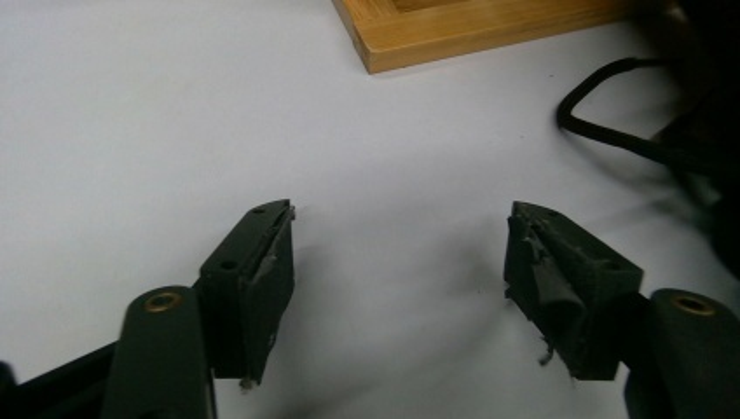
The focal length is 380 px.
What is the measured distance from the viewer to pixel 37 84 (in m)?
0.133

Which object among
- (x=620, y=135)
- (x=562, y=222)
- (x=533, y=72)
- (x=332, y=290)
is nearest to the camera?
(x=562, y=222)

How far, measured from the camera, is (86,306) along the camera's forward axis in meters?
0.098

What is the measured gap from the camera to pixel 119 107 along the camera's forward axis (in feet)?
0.429

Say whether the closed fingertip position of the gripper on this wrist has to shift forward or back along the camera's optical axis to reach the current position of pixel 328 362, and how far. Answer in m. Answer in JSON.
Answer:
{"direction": "back", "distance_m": 0.017}

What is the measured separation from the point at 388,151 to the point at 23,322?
111 mm

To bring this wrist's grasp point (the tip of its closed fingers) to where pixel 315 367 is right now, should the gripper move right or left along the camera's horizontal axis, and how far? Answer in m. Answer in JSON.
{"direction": "left", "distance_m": 0.023}

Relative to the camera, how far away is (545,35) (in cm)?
16.5

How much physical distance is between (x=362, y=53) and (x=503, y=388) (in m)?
0.126

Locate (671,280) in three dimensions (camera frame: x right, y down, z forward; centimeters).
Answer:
(9.1, 2.1, 11.3)

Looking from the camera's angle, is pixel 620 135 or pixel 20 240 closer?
pixel 20 240

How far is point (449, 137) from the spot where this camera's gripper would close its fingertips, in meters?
0.043

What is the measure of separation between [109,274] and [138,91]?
69 millimetres

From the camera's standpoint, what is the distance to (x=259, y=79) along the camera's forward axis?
14.2 centimetres

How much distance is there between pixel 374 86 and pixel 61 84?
112mm

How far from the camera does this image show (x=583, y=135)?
0.136 metres

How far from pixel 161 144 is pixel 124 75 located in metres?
0.037

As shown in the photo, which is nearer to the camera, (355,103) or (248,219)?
(248,219)

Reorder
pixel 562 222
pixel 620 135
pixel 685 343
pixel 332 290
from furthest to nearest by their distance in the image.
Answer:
pixel 620 135
pixel 332 290
pixel 562 222
pixel 685 343

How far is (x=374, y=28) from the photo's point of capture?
147 millimetres

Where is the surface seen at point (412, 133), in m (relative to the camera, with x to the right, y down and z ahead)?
(0.015, -0.027, 0.134)

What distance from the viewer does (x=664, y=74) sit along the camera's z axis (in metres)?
0.160

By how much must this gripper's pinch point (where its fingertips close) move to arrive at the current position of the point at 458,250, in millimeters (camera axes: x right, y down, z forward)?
(17, 5, 0)

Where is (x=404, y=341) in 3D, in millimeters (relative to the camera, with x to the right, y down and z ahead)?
(9, 35, 100)

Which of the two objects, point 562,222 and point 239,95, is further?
point 239,95

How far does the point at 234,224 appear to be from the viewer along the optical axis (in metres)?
0.113

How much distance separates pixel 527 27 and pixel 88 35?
0.582 ft
